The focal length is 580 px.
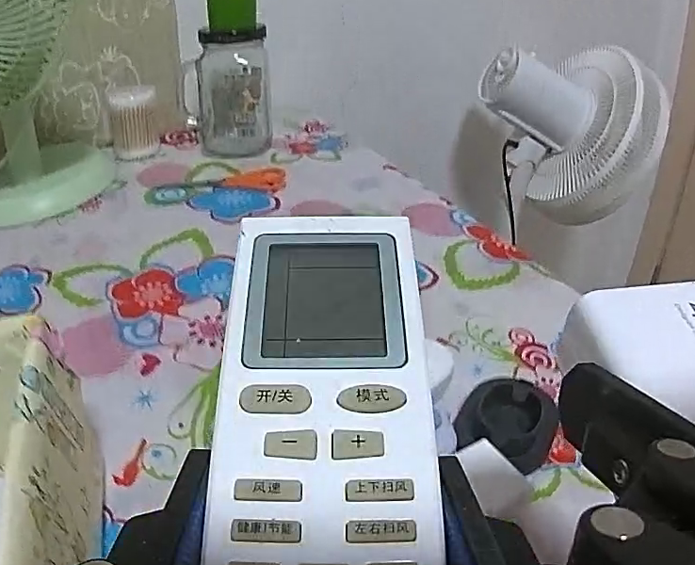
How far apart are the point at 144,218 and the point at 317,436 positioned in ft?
1.440

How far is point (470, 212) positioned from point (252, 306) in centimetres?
95.7

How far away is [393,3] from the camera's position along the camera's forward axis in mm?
761

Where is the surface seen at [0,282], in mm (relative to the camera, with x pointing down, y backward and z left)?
(-3, -406, 278)

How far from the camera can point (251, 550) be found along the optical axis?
0.301 feet

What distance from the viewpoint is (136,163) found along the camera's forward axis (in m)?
0.608

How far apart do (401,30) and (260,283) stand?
76.0 cm

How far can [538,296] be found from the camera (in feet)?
1.348

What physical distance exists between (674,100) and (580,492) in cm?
117.3

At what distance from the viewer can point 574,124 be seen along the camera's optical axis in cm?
77.1

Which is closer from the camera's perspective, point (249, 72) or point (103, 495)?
point (103, 495)

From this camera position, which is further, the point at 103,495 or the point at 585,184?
the point at 585,184

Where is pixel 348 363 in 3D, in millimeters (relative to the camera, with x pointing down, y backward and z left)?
(17, -119, 0)

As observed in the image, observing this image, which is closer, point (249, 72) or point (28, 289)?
point (28, 289)

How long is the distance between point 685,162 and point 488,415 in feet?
3.757

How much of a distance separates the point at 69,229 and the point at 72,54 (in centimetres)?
26.0

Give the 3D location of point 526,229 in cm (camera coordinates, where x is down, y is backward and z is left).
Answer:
(-11.2, -115.4, -37.0)

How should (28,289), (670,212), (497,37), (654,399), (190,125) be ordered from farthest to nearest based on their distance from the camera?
(670,212) > (497,37) > (190,125) > (28,289) > (654,399)

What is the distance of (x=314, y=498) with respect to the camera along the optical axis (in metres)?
0.099

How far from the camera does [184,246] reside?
1.504 ft

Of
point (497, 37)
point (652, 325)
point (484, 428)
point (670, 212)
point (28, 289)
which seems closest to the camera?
point (652, 325)

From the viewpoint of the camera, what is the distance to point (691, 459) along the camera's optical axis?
0.250ft

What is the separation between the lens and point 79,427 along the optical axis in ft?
0.754
